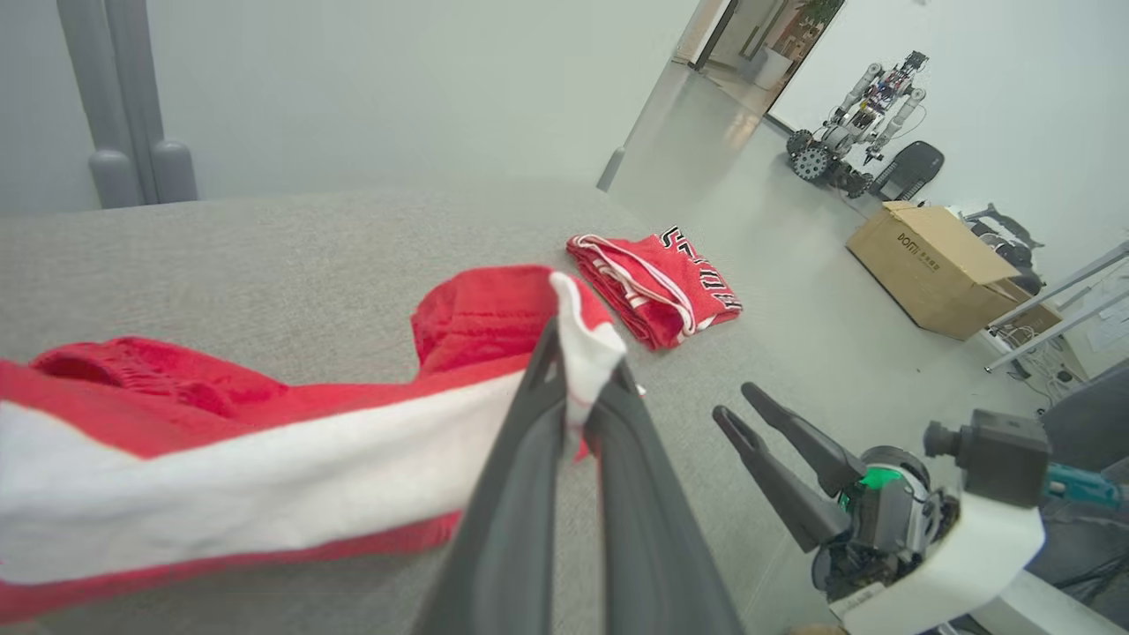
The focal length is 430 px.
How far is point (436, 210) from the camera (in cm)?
44.1
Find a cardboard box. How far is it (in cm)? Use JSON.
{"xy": [934, 265], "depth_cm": 179.9}
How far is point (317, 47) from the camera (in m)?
0.565
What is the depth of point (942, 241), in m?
1.845
